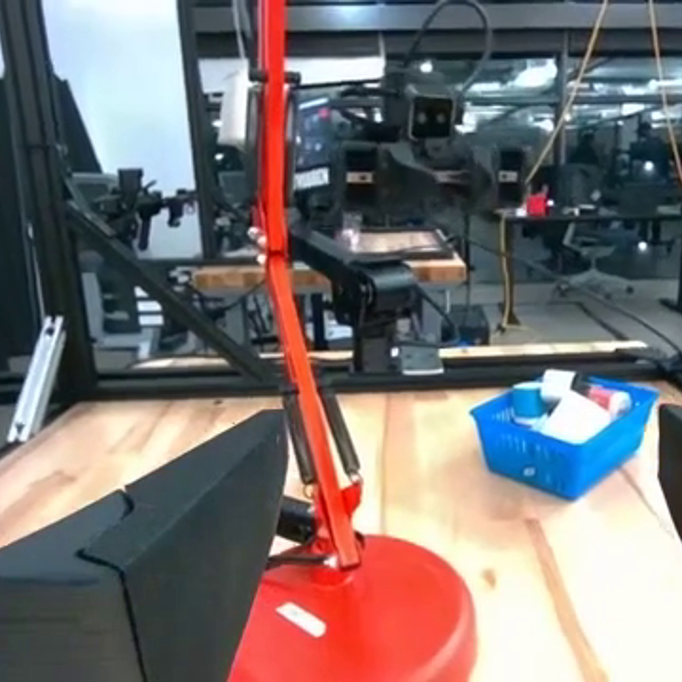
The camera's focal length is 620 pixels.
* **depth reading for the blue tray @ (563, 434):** 50.0 cm
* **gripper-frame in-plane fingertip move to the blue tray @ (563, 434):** Right 9.8 cm, down 19.3 cm
